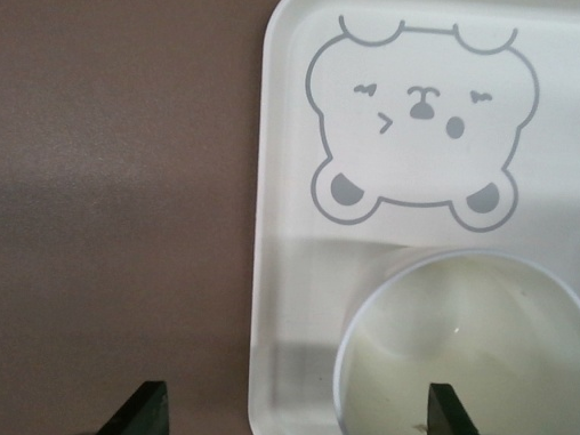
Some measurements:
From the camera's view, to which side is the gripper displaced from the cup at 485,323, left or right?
Left.

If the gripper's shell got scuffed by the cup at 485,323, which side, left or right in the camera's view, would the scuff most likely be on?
Right.

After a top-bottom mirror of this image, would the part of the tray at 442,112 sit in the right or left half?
Right.

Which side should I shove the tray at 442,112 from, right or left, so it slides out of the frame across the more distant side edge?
Right.

